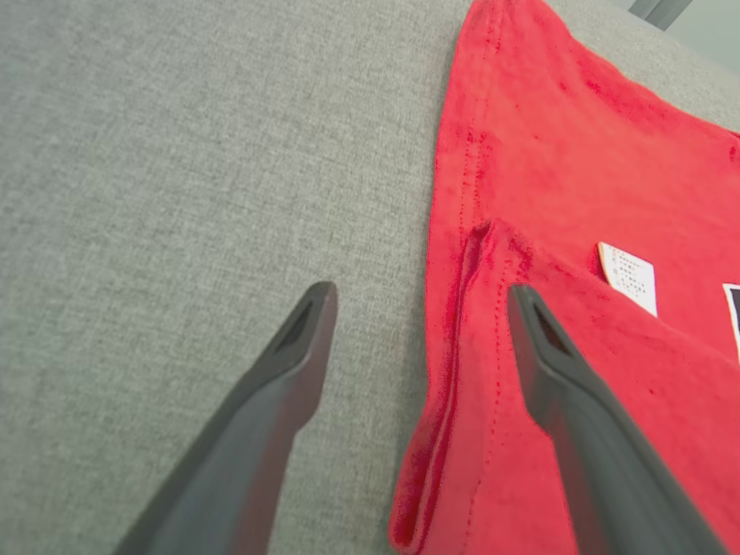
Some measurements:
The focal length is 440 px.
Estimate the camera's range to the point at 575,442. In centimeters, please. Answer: roughly 6.8 centimeters
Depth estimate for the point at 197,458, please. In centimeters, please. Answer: roughly 6.5 centimeters
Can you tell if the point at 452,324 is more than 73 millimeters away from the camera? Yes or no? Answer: yes
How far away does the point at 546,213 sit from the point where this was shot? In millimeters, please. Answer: roughly 167 millimeters
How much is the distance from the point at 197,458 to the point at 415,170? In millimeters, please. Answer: roughly 125 millimeters
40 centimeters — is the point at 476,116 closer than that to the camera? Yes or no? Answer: yes
